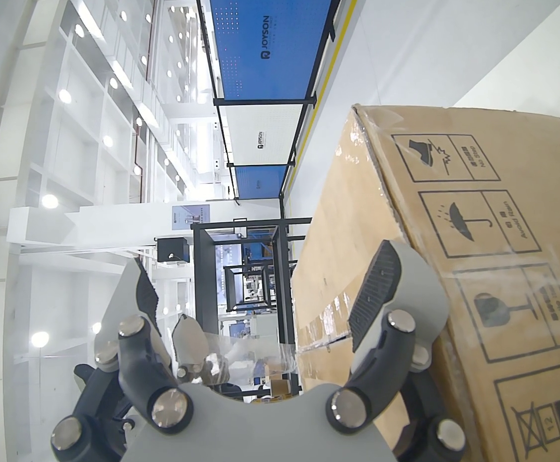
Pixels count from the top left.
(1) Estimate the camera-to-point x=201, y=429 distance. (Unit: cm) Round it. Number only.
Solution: 5
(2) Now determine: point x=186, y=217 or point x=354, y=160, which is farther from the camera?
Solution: point x=186, y=217
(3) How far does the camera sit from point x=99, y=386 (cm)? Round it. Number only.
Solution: 7
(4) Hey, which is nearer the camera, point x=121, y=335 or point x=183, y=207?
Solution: point x=121, y=335
